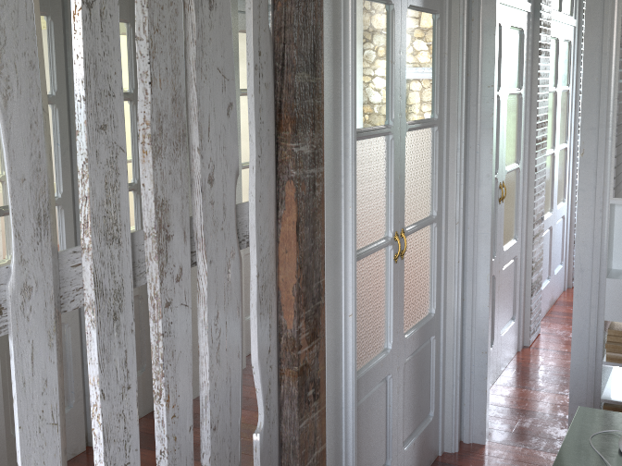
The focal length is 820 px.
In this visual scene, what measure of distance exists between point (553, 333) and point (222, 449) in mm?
3823

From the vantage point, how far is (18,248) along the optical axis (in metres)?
1.45

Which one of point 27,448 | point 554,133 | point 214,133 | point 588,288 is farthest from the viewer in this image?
point 554,133

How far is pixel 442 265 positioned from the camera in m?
3.58

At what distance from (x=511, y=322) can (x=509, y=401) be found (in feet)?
2.31

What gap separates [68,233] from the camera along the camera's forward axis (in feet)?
12.1

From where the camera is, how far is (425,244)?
3.41 metres

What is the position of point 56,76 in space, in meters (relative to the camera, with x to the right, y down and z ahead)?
(-1.08, -0.67, 3.54)

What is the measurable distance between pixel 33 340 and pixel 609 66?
2.62 m

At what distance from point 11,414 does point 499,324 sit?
8.39 feet

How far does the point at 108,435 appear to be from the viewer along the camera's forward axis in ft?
5.60

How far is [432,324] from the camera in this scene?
3.53 metres

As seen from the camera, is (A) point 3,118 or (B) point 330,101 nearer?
(A) point 3,118

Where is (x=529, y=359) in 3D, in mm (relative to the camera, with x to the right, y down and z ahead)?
(1339, 773, 4964)

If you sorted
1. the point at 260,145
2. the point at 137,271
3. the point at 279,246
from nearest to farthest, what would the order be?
the point at 137,271, the point at 260,145, the point at 279,246

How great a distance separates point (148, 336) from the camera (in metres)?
4.25

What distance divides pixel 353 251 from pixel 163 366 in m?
0.87

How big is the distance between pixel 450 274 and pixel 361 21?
1.37 metres

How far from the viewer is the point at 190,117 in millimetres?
1874

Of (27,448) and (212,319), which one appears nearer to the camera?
(27,448)

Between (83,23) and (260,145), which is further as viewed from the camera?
(260,145)

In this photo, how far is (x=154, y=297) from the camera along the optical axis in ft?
5.94

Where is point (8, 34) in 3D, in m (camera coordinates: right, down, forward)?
(-0.50, -0.33, 1.39)
